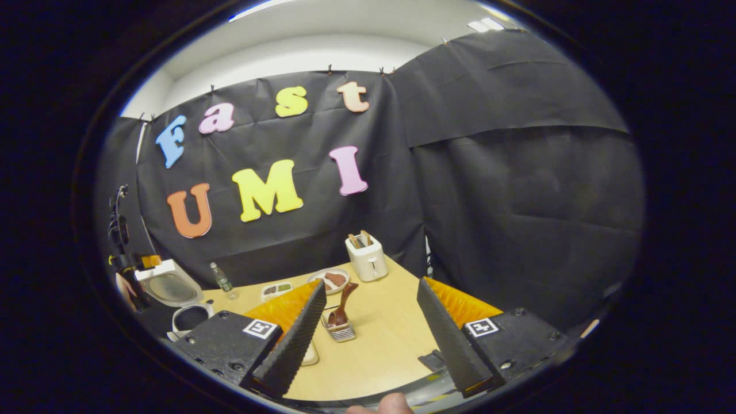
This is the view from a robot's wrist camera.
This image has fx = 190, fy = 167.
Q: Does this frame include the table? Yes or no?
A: yes
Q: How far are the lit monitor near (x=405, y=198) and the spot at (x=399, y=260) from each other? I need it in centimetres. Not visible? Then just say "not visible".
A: not visible
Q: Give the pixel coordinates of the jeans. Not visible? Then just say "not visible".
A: not visible
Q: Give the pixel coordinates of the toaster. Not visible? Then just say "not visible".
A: (x=366, y=257)
